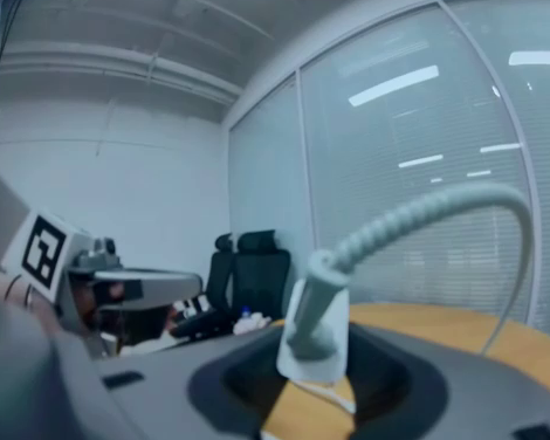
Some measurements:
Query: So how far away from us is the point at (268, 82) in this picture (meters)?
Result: Roughly 1.481 meters.
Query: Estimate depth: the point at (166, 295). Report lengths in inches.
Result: Roughly 5.9 inches.
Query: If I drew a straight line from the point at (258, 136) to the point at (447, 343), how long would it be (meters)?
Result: Roughly 1.790 meters.
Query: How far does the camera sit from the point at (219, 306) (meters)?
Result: Roughly 1.418 meters.
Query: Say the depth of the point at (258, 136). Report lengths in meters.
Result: Roughly 1.550 meters.
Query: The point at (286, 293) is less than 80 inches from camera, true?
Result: Yes.
